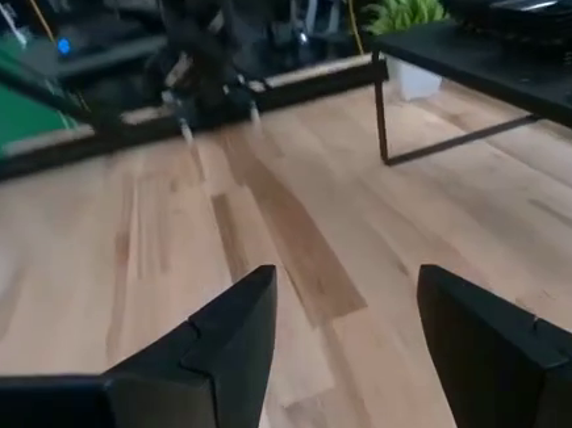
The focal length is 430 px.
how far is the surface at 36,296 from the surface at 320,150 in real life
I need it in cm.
34 cm
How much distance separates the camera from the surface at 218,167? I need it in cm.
55 cm
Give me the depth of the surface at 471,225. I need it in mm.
356 mm
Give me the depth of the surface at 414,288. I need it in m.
0.31 m
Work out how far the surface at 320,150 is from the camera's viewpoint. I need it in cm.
53 cm
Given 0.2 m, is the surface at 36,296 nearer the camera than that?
nope
